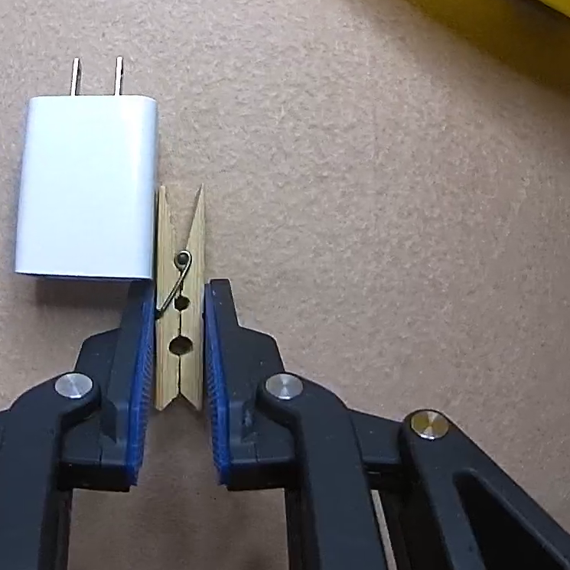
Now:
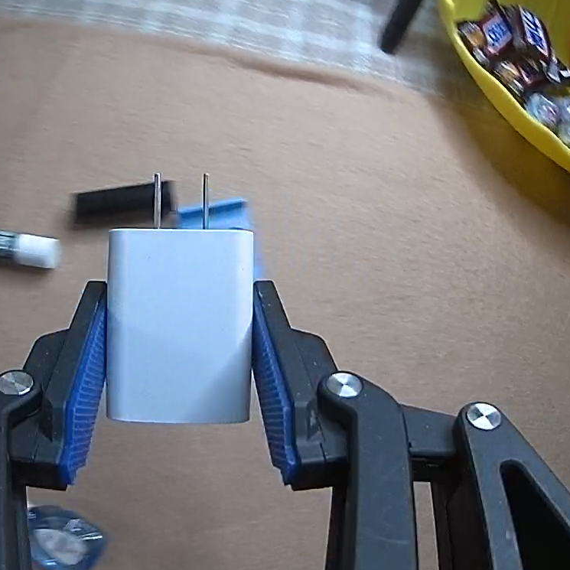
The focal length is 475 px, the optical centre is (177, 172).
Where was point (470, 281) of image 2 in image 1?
[321, 142]
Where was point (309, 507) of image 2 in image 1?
hidden
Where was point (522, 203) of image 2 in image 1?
[421, 21]
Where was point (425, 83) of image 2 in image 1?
out of view
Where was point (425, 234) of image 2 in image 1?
[234, 64]
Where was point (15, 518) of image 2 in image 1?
on the gripper
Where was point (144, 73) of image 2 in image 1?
out of view
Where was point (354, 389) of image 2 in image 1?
on the gripper
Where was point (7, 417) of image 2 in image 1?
on the gripper
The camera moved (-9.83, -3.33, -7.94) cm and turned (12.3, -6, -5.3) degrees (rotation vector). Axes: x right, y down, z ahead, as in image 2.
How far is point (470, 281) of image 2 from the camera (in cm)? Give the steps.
Same point in image 1: (321, 142)
Lens distortion: too large to triangulate
Depth ≈ 21.5 cm
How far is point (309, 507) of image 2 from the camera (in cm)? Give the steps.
Same point in image 1: hidden, so can't triangulate
Depth ≈ 17.1 cm
